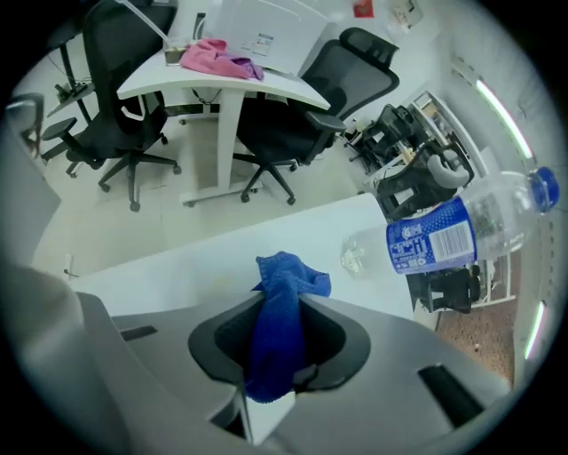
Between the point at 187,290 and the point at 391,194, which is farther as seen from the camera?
the point at 391,194

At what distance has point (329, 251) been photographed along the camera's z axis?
164 mm

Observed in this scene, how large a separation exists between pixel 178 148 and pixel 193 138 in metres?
0.18

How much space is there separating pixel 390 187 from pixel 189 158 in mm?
1781

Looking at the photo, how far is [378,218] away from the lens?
24.4cm

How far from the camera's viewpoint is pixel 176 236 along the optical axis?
69.8 cm

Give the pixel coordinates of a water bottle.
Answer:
[443, 233]

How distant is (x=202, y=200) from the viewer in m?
0.84

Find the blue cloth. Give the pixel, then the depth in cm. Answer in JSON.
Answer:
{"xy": [289, 275], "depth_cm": 10.2}

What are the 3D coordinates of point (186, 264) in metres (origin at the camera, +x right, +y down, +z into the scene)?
(-0.083, 0.037, 0.099)

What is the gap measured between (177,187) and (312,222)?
3.386 ft

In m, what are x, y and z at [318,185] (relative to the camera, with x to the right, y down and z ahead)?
(0.386, -0.401, 1.395)

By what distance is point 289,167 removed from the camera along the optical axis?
1.31 m

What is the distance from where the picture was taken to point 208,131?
1.06 m

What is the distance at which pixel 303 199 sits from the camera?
1.23 metres

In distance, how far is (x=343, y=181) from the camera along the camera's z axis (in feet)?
5.42

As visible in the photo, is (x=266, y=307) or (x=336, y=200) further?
(x=336, y=200)

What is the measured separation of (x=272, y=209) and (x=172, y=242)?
0.74m
